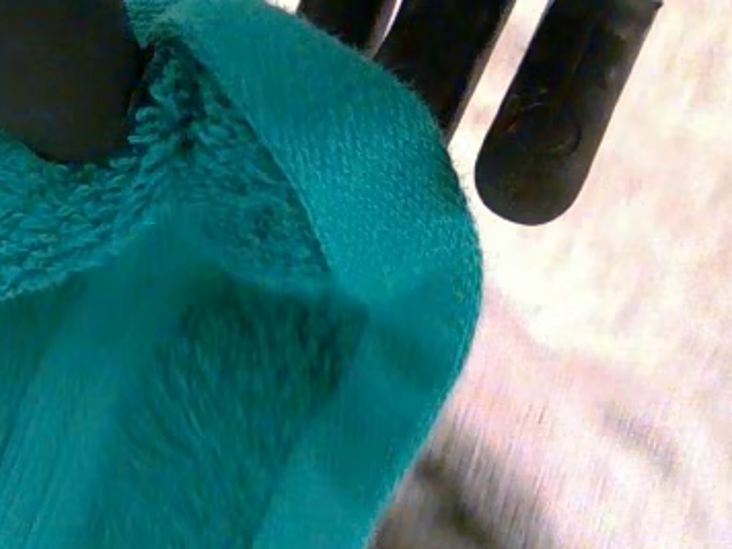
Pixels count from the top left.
The distance between the lens and the spot at (x=562, y=317) is 26.8 in.
In the depth comparison of the spot at (x=480, y=373) and the spot at (x=584, y=348), the closer one is the spot at (x=480, y=373).
Of the spot at (x=412, y=500) and the spot at (x=519, y=282), nearest the camera position is the spot at (x=412, y=500).
Along the camera's viewing axis, the spot at (x=626, y=543) is 9.3 in out.
